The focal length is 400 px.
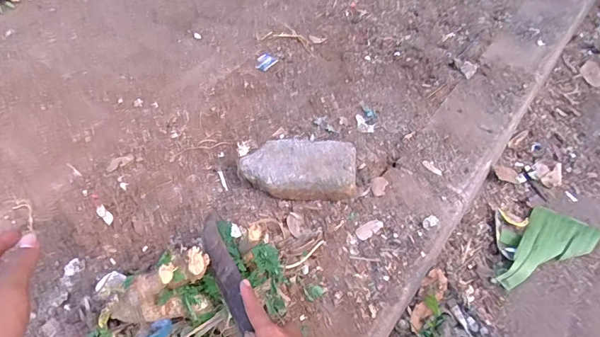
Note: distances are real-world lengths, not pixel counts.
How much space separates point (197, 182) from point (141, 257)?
168 mm

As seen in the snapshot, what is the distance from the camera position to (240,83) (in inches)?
39.79

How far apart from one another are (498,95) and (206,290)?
743mm

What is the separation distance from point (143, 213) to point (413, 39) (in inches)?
32.02

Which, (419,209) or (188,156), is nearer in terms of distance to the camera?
(419,209)

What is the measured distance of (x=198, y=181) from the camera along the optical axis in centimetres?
77.3

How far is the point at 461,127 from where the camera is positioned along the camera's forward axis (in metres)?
0.837

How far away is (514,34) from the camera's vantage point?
1082 millimetres

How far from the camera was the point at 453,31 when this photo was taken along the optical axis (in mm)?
1110

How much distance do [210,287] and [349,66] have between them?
0.676 m

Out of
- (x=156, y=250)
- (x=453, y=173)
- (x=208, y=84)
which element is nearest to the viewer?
(x=156, y=250)

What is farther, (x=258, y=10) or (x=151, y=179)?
(x=258, y=10)

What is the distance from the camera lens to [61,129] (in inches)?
35.49

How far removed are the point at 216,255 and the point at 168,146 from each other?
41.1 cm

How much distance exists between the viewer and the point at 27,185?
0.807 metres

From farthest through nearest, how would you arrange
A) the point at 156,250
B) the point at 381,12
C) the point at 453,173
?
the point at 381,12
the point at 453,173
the point at 156,250

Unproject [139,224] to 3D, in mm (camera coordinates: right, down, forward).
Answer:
(-289, 100, 727)

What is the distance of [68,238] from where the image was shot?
71.2 centimetres

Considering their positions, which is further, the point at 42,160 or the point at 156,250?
the point at 42,160

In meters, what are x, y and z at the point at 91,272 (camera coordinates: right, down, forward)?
(-0.341, 0.170, 0.663)

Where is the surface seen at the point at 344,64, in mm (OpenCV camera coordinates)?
(112, -264, 1030)

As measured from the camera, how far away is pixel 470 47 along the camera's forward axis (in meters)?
1.045

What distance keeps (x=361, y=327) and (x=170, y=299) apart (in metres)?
0.271
